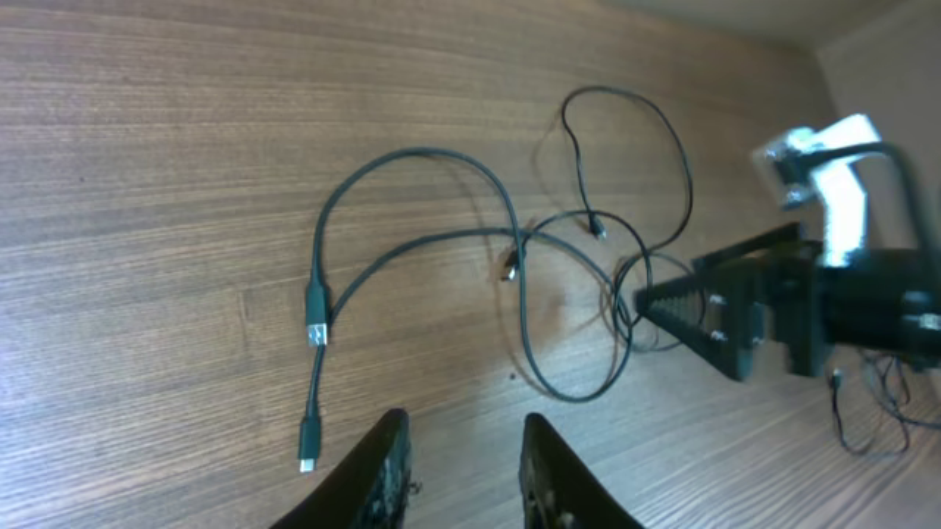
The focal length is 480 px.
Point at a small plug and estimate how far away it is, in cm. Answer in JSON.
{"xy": [309, 445], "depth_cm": 29.0}
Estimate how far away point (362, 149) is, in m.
0.357
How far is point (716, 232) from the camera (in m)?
0.554
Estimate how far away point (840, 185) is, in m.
0.253
